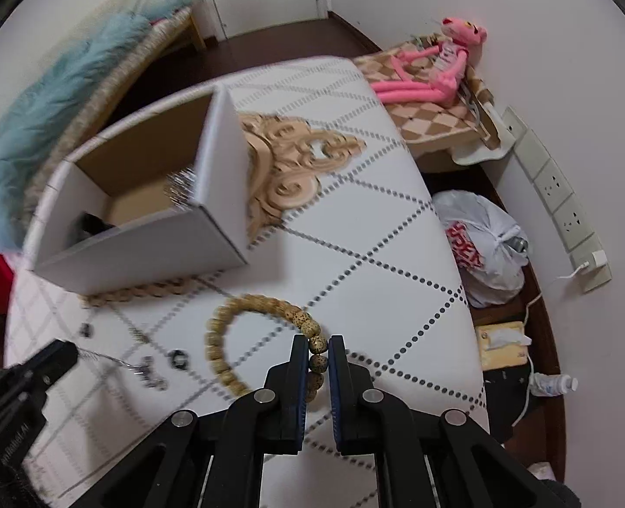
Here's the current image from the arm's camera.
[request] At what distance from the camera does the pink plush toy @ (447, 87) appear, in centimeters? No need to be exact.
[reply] about 46 cm
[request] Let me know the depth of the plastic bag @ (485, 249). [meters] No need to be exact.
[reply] about 0.43 m
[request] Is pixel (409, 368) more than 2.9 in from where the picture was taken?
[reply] yes
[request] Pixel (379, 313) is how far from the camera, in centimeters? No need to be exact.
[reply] about 15 cm
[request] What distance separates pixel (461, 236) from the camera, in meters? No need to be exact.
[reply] about 0.45 m
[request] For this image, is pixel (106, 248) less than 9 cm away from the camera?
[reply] no
